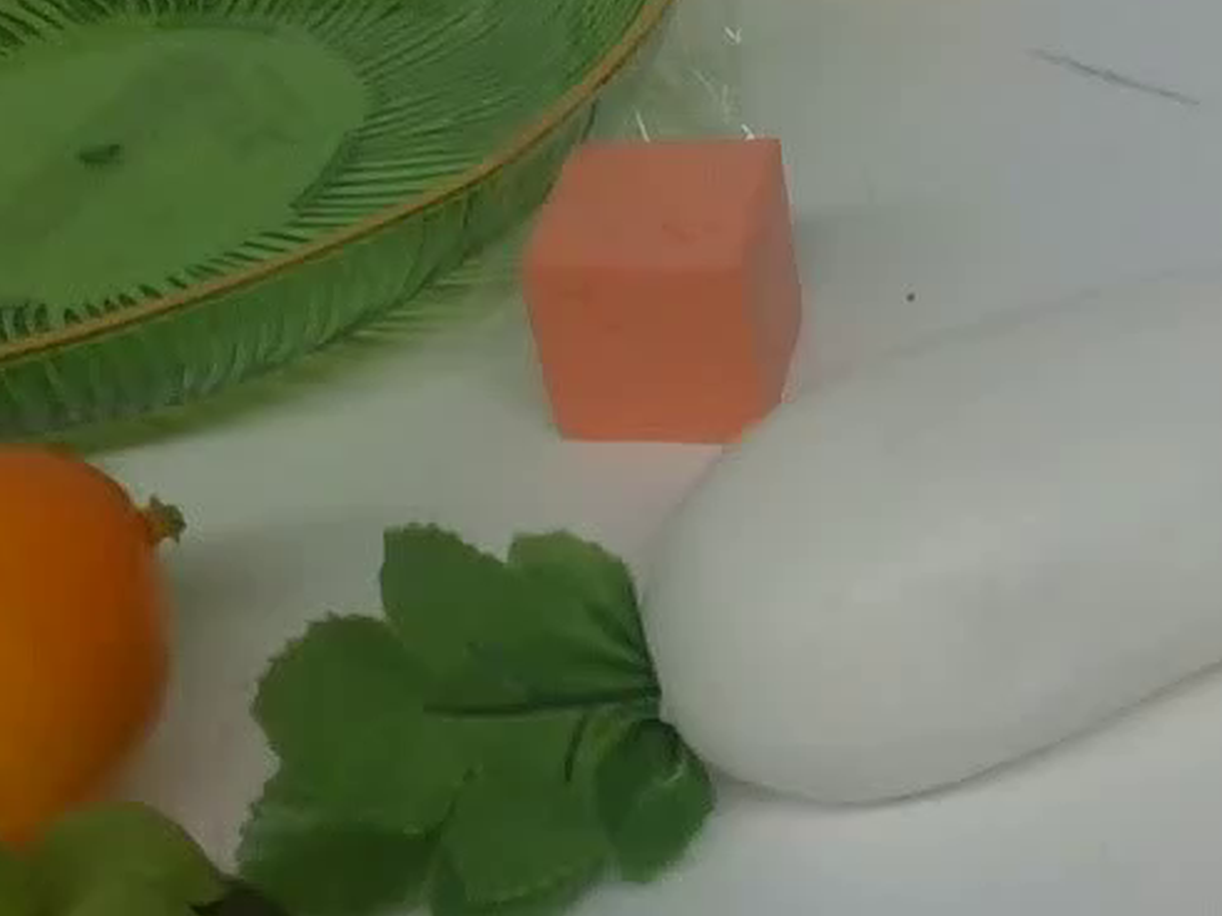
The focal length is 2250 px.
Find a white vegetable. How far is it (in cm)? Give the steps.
Position in the image: (1088, 518)
Edges: (1004, 323), (1156, 699)
Apparent size = sqrt((1156 - 1004)^2 + (699 - 323)^2) = 406 px
Physical size: about 5.5 cm
Depth = focal length * physical size / apparent size = 2250 * 5.5 / 406 = 30.5 cm
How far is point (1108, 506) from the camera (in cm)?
29.1
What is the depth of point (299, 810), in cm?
28.4
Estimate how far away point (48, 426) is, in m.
0.367
